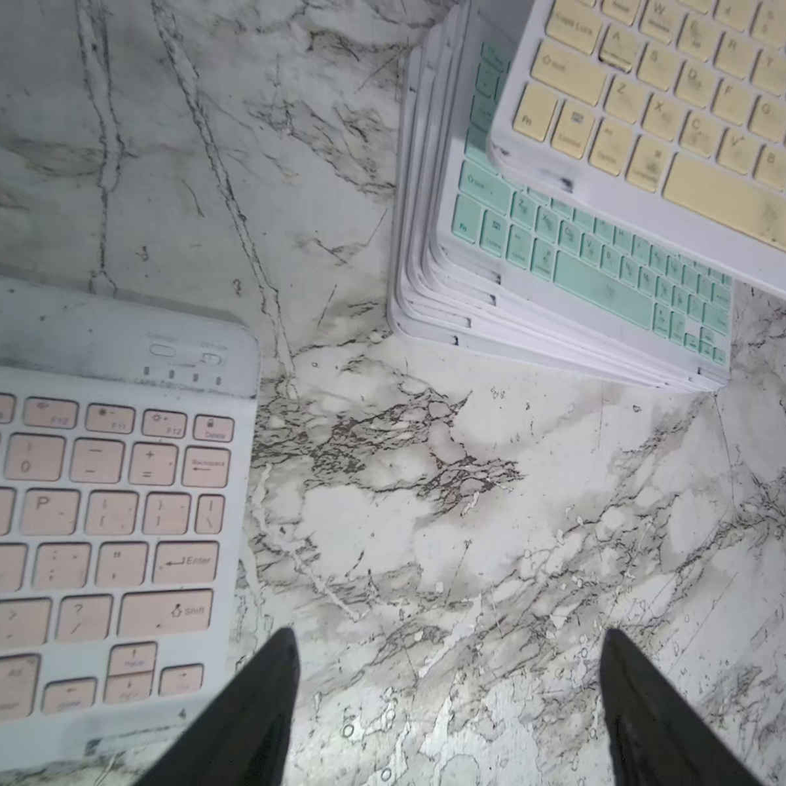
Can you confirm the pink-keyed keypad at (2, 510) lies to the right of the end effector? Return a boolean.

False

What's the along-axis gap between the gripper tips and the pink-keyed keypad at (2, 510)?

4.8 centimetres

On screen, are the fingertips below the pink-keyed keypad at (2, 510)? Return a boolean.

True

